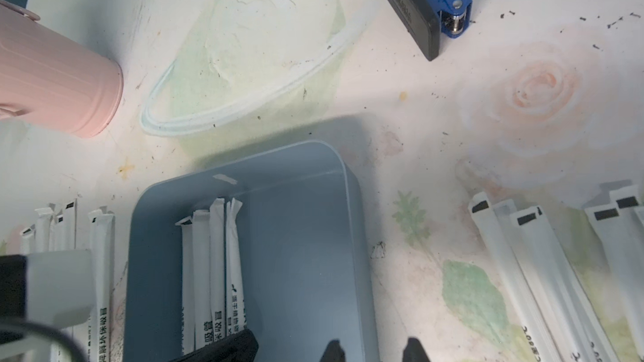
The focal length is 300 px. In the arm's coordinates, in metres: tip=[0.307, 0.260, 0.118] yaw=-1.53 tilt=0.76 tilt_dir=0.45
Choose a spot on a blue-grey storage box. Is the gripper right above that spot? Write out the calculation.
Blue-grey storage box: pixel (301, 226)
Where the gripper would land: (425, 301)
Offset right in the picture ~ -0.093 m
Offset up in the picture ~ 0.046 m
Picture right, in the arm's axes = (cos(yaw), sin(yaw)) = (cos(-1.53), sin(-1.53)) = (0.041, -0.999)
Picture up, in the arm's axes = (-sin(yaw), cos(yaw)) = (0.999, 0.041)
Move = offset right * picture right + offset up * picture up = -0.093 * (0.041, -0.999) + 0.046 * (0.999, 0.041) = (0.042, 0.095) m
Target = tip + move = (0.307, 0.260) + (0.042, 0.095) = (0.349, 0.355) m
Length of the move = sqrt(0.042**2 + 0.095**2) = 0.104 m
Lined up (within 0.02 m)? 0.104 >= 0.02, so no
